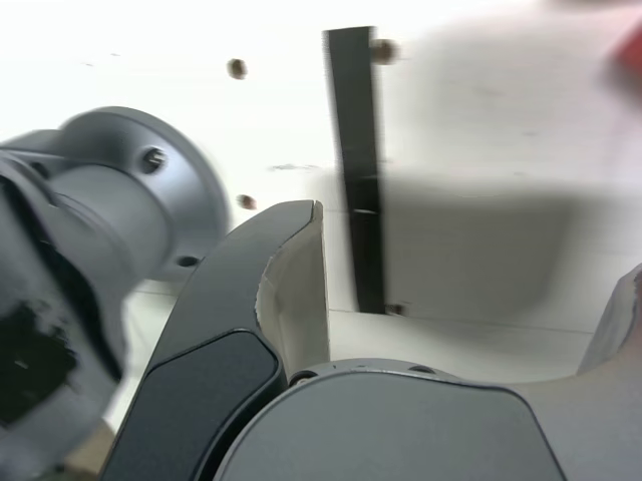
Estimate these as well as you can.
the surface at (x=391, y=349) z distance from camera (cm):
24.3
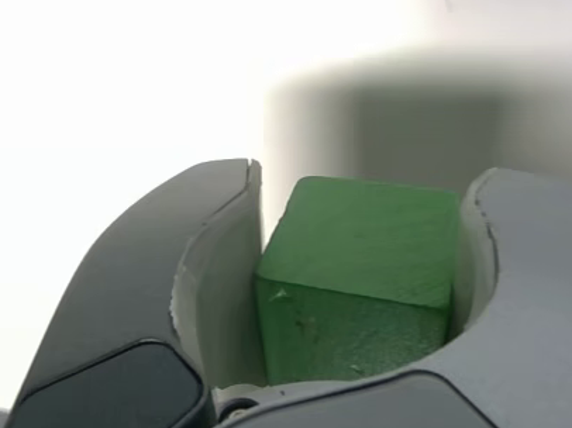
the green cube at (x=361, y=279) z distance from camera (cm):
10.9
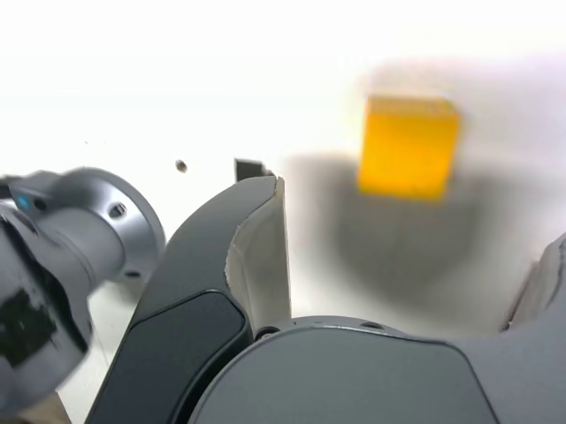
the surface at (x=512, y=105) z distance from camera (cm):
17.0
